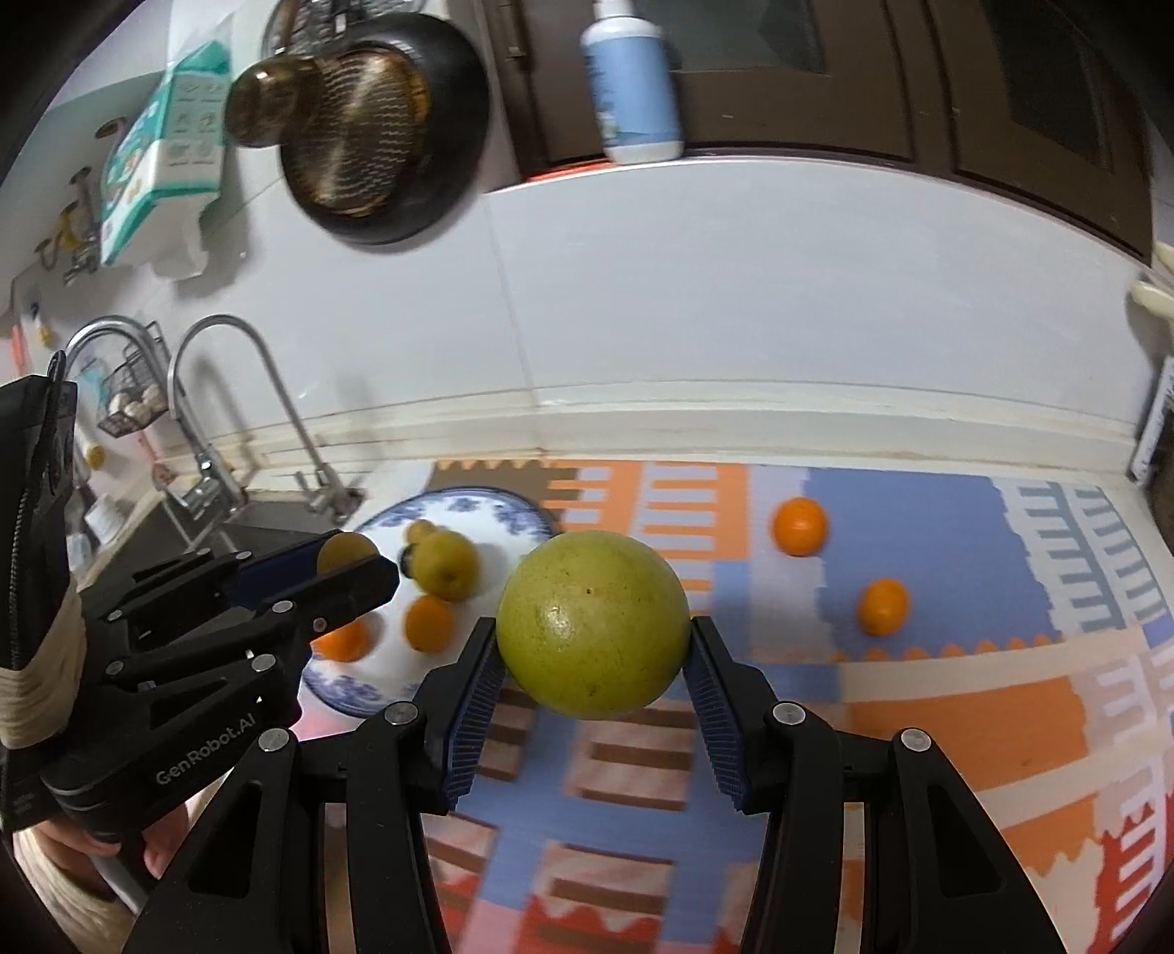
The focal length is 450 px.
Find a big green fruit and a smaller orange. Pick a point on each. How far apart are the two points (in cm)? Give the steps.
Big green fruit: at (593, 614), depth ≈ 9.1 cm
Smaller orange: at (800, 521), depth ≈ 26.8 cm
Offset in the image plane ≈ 13.3 cm
Depth offset = 26.8 - 9.1 = 17.7 cm
Total distance = √(offset in the image plane² + depth offset²) = √(13.3² + 17.7²) = 22.1 cm
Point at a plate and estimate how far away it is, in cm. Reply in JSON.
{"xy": [503, 525], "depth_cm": 34.6}
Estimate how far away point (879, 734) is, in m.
0.178
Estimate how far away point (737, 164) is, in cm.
24.1
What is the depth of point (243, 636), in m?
0.093
